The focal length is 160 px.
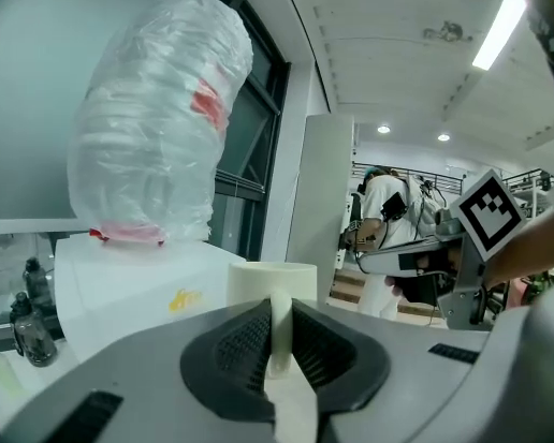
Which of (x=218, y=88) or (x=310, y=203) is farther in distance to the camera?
(x=310, y=203)

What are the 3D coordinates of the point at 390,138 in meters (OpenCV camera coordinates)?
(4.801, -3.483, 5.587)

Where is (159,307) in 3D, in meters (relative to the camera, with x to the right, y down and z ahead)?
(-0.137, 0.102, 0.154)

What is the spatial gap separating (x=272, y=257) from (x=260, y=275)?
1.378 metres

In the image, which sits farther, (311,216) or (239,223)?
(239,223)

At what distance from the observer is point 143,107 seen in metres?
0.129

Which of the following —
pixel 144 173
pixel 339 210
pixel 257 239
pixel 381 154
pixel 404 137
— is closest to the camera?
pixel 144 173

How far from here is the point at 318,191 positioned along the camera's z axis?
129.9 cm

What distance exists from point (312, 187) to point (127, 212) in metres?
1.294

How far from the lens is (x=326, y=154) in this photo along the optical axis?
126.7cm

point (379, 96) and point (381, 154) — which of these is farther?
point (381, 154)

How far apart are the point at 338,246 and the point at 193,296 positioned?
1223 millimetres

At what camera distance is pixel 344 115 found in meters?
1.201

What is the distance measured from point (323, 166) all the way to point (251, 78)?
35.32 inches

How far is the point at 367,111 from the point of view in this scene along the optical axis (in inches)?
85.70

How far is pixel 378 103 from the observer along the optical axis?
2034mm

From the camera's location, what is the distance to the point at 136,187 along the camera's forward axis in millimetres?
147

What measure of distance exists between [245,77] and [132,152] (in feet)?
0.913

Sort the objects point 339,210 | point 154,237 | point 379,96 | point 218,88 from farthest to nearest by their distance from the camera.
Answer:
1. point 379,96
2. point 339,210
3. point 218,88
4. point 154,237

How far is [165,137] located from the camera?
0.157 metres

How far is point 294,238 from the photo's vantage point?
4.540 feet

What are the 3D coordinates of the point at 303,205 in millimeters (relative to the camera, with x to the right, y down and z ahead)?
(222, -136, 1354)

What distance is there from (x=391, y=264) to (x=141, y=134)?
0.323 metres
